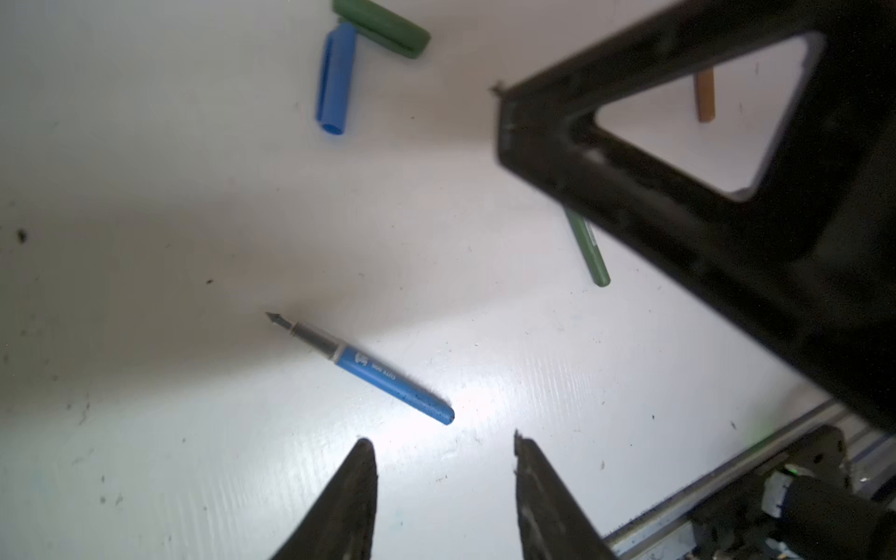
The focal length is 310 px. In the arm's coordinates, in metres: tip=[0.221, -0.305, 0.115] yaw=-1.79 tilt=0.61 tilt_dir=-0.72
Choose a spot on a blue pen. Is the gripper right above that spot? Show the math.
Blue pen: at (361, 366)
Spot straight below the gripper: (392, 381)
Offset right in the picture ≈ -0.017 m
Offset up in the picture ≈ 0.009 m
Picture right, in the arm's axes = (cos(yaw), sin(yaw)) = (cos(-1.79), sin(-1.79)) = (-0.217, -0.976)
Picture up, in the arm's axes = (-sin(yaw), cos(yaw)) = (0.976, -0.217)
Move = offset right × picture right + offset up × picture up = -0.017 × (-0.217, -0.976) + 0.009 × (0.976, -0.217) = (0.012, 0.015) m
New position = tip + move = (0.221, -0.305) + (0.012, 0.015) = (0.233, -0.290) m
Distance to move = √(0.012² + 0.015²) = 0.019 m
Lined up (within 0.02 m)? 0.019 < 0.02, so yes
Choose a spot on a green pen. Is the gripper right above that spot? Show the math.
Green pen: at (588, 252)
Spot straight below the gripper: (392, 381)
Offset right in the picture ≈ 0.142 m
Offset up in the picture ≈ 0.076 m
Picture right, in the arm's axes = (cos(yaw), sin(yaw)) = (cos(-1.79), sin(-1.79)) = (-0.217, -0.976)
Picture up, in the arm's axes = (-sin(yaw), cos(yaw)) = (0.976, -0.217)
Move = offset right × picture right + offset up × picture up = 0.142 × (-0.217, -0.976) + 0.076 × (0.976, -0.217) = (0.043, -0.155) m
New position = tip + move = (0.221, -0.305) + (0.043, -0.155) = (0.264, -0.460) m
Distance to move = √(0.043² + (-0.155)²) = 0.161 m
Lined up (within 0.02 m)? 0.161 ≥ 0.02, so no
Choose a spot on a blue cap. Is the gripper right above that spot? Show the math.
Blue cap: at (335, 77)
Spot straight below the gripper: (392, 381)
Offset right in the picture ≈ -0.033 m
Offset up in the picture ≈ 0.163 m
Picture right, in the arm's axes = (cos(yaw), sin(yaw)) = (cos(-1.79), sin(-1.79)) = (-0.217, -0.976)
Picture up, in the arm's axes = (-sin(yaw), cos(yaw)) = (0.976, -0.217)
Move = offset right × picture right + offset up × picture up = -0.033 × (-0.217, -0.976) + 0.163 × (0.976, -0.217) = (0.166, -0.003) m
New position = tip + move = (0.221, -0.305) + (0.166, -0.003) = (0.387, -0.308) m
Distance to move = √(0.166² + (-0.003)²) = 0.166 m
Lined up (within 0.02 m)? 0.166 ≥ 0.02, so no
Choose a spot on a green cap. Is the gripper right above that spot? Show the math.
Green cap: at (383, 26)
Spot straight below the gripper: (392, 381)
Offset right in the picture ≈ -0.007 m
Offset up in the picture ≈ 0.196 m
Picture right, in the arm's axes = (cos(yaw), sin(yaw)) = (cos(-1.79), sin(-1.79)) = (-0.217, -0.976)
Picture up, in the arm's axes = (-sin(yaw), cos(yaw)) = (0.976, -0.217)
Move = offset right × picture right + offset up × picture up = -0.007 × (-0.217, -0.976) + 0.196 × (0.976, -0.217) = (0.193, -0.036) m
New position = tip + move = (0.221, -0.305) + (0.193, -0.036) = (0.414, -0.341) m
Distance to move = √(0.193² + (-0.036)²) = 0.196 m
Lined up (within 0.02 m)? 0.196 ≥ 0.02, so no
